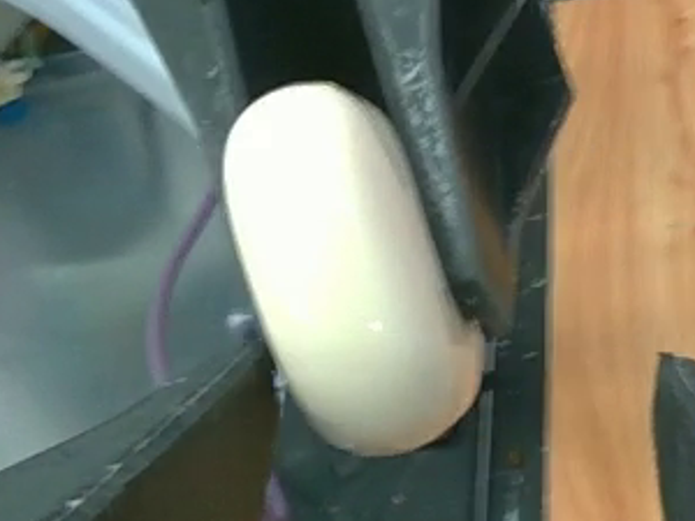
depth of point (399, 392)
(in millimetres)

approximately 130 millimeters

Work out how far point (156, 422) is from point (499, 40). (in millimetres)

approximately 98 millimeters

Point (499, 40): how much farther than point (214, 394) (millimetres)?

approximately 48 millimeters

